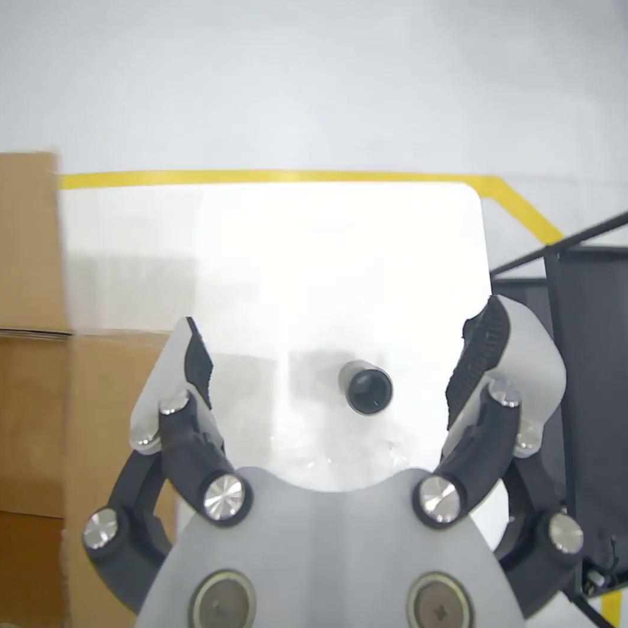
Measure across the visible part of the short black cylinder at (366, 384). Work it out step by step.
Actual span ≈ 5.1 cm
Endpoints: (348, 403), (381, 370)
Span in pixels = √((381 − 348)² + (403 − 370)²) = 47 px
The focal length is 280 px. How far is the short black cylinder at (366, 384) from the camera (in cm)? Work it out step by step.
Distance from the camera = focal length × actual span ÷ span in pixels = 280 × 5.1 ÷ 47 = 30.4 cm
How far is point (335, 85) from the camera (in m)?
1.124
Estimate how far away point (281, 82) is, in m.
1.108
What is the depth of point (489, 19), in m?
1.242
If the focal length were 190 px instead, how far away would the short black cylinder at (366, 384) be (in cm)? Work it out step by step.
Distance from the camera = focal length × actual span ÷ span in pixels = 190 × 5.1 ÷ 47 = 20.6 cm
